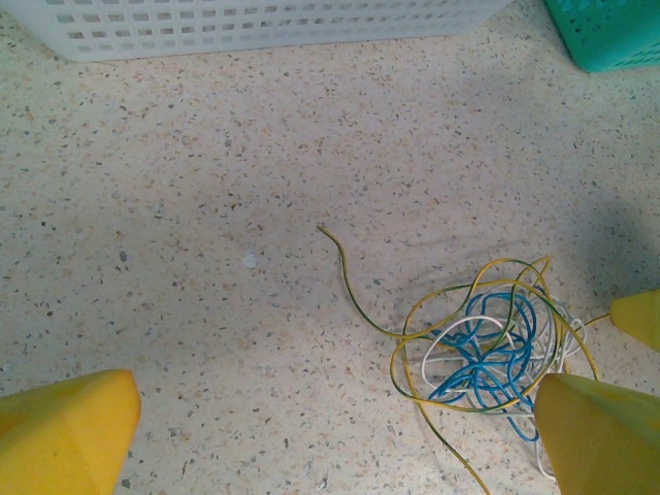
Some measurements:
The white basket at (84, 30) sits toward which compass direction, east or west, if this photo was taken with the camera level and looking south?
East.

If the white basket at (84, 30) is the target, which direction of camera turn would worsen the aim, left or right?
Right.

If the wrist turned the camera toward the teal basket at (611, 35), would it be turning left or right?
Right.

